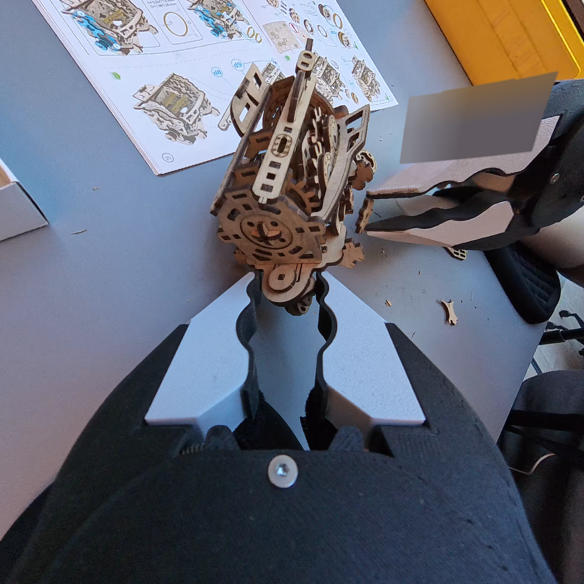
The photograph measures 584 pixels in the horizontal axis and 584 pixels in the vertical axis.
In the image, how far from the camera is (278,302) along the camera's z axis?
0.419 ft

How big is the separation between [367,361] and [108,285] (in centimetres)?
12.7

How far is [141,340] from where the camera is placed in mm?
126

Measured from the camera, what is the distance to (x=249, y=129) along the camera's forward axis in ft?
0.364

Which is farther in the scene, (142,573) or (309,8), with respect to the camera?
(309,8)

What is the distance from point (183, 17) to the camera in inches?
7.27

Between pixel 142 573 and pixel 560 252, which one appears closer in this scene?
pixel 142 573

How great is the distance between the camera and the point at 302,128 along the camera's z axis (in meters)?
0.106

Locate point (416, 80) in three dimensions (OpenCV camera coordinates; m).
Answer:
(0.167, -0.285, 0.346)

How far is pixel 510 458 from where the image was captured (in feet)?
0.795

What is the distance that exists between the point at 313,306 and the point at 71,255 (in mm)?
138

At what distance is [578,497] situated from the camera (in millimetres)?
194

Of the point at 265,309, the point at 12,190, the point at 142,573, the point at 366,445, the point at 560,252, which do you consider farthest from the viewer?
the point at 560,252

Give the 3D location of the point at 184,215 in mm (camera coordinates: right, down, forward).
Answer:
(-65, -46, 153)

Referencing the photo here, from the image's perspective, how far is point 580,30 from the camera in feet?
3.570

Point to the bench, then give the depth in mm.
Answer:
[87, 287], 121 mm

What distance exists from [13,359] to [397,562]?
14.8 cm

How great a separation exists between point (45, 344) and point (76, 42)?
173mm
